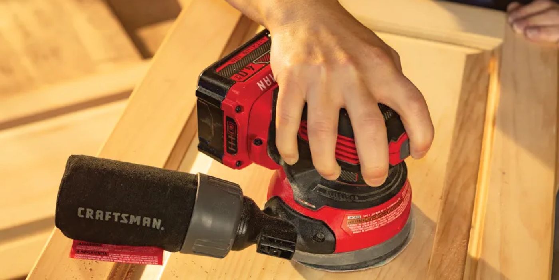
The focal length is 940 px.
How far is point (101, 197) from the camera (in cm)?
72.5
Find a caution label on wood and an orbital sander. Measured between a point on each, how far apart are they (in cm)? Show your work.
Caution label on wood: pixel (117, 253), depth ≈ 75.9 cm
Orbital sander: pixel (223, 207), depth ≈ 75.5 cm
Offset in the image plane ≈ 9.4 cm
Depth offset = 75.9 - 75.5 = 0.4 cm
Distance = √(offset in the image plane² + depth offset²) = √(9.4² + 0.4²) = 9.4 cm
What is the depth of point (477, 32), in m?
1.010
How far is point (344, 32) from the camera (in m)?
0.826
